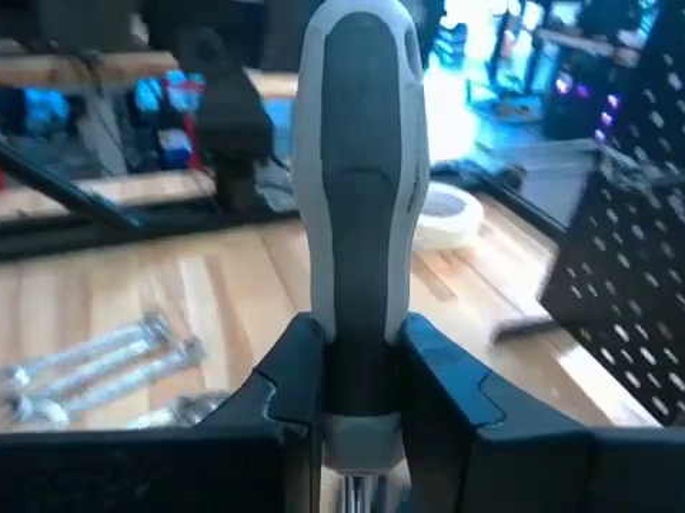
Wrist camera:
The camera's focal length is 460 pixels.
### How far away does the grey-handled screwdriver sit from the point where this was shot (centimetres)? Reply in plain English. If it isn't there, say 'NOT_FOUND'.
Approximately 8.9 cm.

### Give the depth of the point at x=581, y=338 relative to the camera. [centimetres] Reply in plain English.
41.3 cm from the camera.

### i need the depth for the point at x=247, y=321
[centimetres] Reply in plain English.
43.6 cm.

